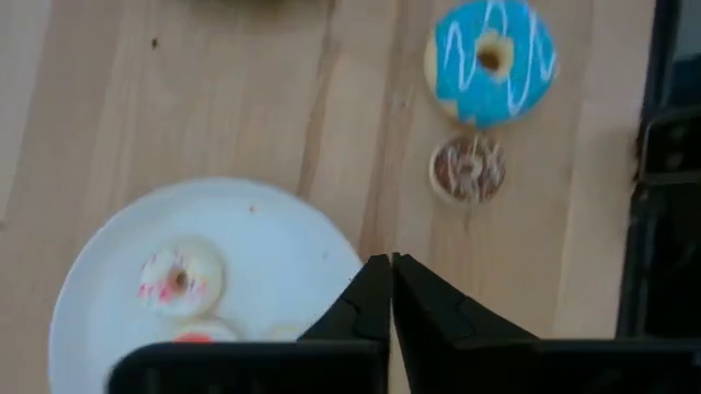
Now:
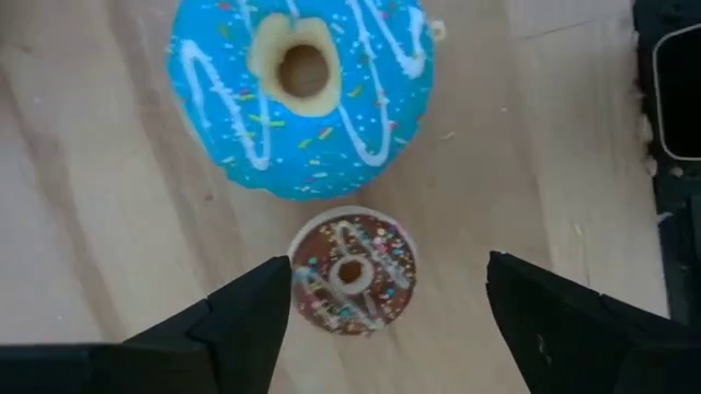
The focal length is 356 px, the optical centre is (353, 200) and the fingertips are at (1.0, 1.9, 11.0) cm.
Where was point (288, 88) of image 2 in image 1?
[481, 64]
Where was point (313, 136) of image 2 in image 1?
[491, 86]
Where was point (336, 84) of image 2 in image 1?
[508, 70]
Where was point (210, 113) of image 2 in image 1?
[451, 56]
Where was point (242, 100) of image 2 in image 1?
[467, 57]
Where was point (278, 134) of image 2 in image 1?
[476, 79]
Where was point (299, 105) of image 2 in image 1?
[487, 72]
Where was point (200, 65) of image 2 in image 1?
[456, 34]
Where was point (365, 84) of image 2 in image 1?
[522, 75]
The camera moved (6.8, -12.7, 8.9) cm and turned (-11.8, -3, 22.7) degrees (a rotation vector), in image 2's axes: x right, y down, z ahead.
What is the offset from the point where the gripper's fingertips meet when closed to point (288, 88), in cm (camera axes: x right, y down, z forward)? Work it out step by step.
Same point in image 1: (481, 64)
Lens distortion: small
Without the rotation = (481, 64) rotated by (11.8, 3, -22.7) degrees = (432, -81)
Parallax in y = -81 − 88 = -169 px
Pixels from centre = -81 − 200 = -281 px
Depth = (focal length × move down − pixels from centre × move ahead) ÷ parallax = (356 × (-12.7) − (-281) × 8.9) ÷ (-169) = (-4521.2 − (-2500.9)) ÷ (-169) = -2020.3 ÷ (-169) = 12.0 cm
Right of the camera = (x − centre x) × depth ÷ focal length = (288 − 353) × 12.0 ÷ 356 = -2.2 cm
Down from the camera = (y − centre y) × depth ÷ focal length = (88 − 200) × 12.0 ÷ 356 = -3.8 cm
Offset = (right, down, depth) − fingertips = (-2.2, -3.8, 12.0) − (1.0, 1.9, 11.0) = (-3.2, -5.7, 1.0) cm
Would the fingertips close on that exact spot? no
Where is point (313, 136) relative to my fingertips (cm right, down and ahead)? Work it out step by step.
Same point in image 1: (491, 86)
Lens distortion: small
Without the rotation = (491, 86) rotated by (11.8, 3, -22.7) degrees = (451, -60)
Parallax in y = -60 − 136 = -196 px
Pixels from centre = -60 − 200 = -260 px
Depth = (focal length × move down − pixels from centre × move ahead) ÷ parallax = (356 × (-12.7) − (-260) × 8.9) ÷ (-196) = (-4521.2 − (-2314)) ÷ (-196) = -2207.2 ÷ (-196) = 11.3 cm
Right of the camera = (x − centre x) × depth ÷ focal length = (313 − 353) × 11.3 ÷ 356 = -1.3 cm
Down from the camera = (y − centre y) × depth ÷ focal length = (136 − 200) × 11.3 ÷ 356 = -2.0 cm
Offset = (right, down, depth) − fingertips = (-1.3, -2.0, 11.3) − (1.0, 1.9, 11.0) = (-2.3, -3.9, 0.3) cm
Would the fingertips close on that exact spot? no
